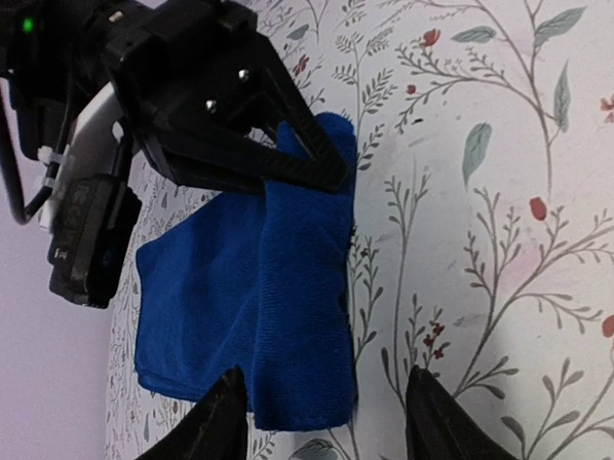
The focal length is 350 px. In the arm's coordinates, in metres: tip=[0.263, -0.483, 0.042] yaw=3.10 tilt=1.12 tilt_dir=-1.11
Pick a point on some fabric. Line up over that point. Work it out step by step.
Fabric: at (514, 342)
Where the gripper would land: (396, 380)
Offset right in the image ≈ 0.046 m
Offset up in the image ≈ 0.009 m
Image right, in the arm's axes = (cos(yaw), sin(yaw)) = (cos(3.10), sin(3.10)) = (-0.999, 0.042)
Image up, in the arm's axes = (-sin(yaw), cos(yaw)) = (-0.042, -0.999)
Move = offset right × image right + offset up × image up = 0.046 × (-0.999, 0.042) + 0.009 × (-0.042, -0.999) = (-0.046, -0.007) m
New position = tip + move = (0.263, -0.483) + (-0.046, -0.007) = (0.217, -0.490) m
Distance to move = √((-0.046)² + (-0.007)²) = 0.047 m
Lined up already (within 0.02 m)? 0.047 ≥ 0.02, so no
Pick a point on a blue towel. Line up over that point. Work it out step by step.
Blue towel: at (244, 280)
Where the gripper would land: (396, 380)
Offset right in the image ≈ -0.092 m
Offset up in the image ≈ 0.054 m
Image right, in the arm's axes = (cos(yaw), sin(yaw)) = (cos(3.10), sin(3.10)) = (-0.999, 0.042)
Image up, in the arm's axes = (-sin(yaw), cos(yaw)) = (-0.042, -0.999)
Move = offset right × image right + offset up × image up = -0.092 × (-0.999, 0.042) + 0.054 × (-0.042, -0.999) = (0.090, -0.058) m
New position = tip + move = (0.263, -0.483) + (0.090, -0.058) = (0.353, -0.541) m
Distance to move = √(0.090² + (-0.058)²) = 0.107 m
Lined up already (within 0.02 m)? 0.107 ≥ 0.02, so no
